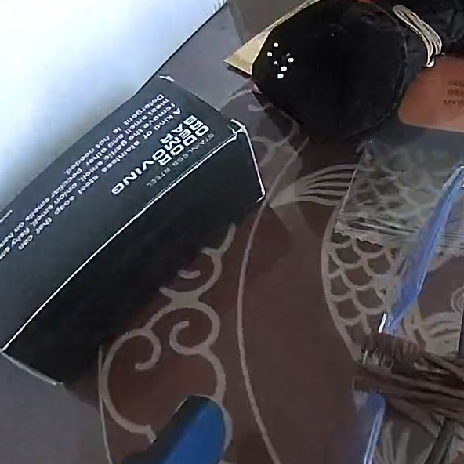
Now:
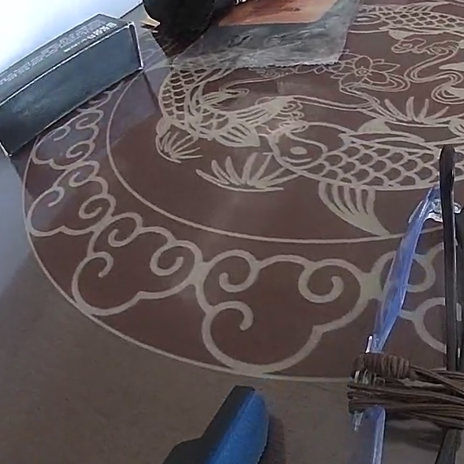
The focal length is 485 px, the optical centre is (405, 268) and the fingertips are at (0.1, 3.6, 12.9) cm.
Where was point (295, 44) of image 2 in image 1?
out of view
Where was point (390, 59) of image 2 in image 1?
out of view
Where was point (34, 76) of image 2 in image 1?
[68, 258]
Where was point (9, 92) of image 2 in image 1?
[32, 295]
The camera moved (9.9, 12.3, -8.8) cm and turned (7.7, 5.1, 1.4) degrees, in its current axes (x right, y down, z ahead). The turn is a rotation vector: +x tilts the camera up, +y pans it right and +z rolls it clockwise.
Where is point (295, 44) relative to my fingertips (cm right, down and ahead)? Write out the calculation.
In image 1: out of view, so can't triangulate
Estimated depth ≈ 23.9 cm
Right of the camera ≈ -6.0 cm
Down from the camera ≈ -12.2 cm
Offset = (right, down, depth) − fingertips = (-6.0, -12.2, 23.9) − (0.1, 3.6, 12.9) = (-6.1, -15.8, 11.0) cm
Is that point where the fingertips would close? no
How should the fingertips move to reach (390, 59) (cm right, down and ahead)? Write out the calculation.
In image 1: out of view, so can't triangulate
Estimated depth ≈ 24.0 cm
Right of the camera ≈ -0.8 cm
Down from the camera ≈ -11.1 cm
Offset = (right, down, depth) − fingertips = (-0.8, -11.1, 24.0) − (0.1, 3.6, 12.9) = (-0.9, -14.7, 11.1) cm
Is that point where the fingertips would close? no
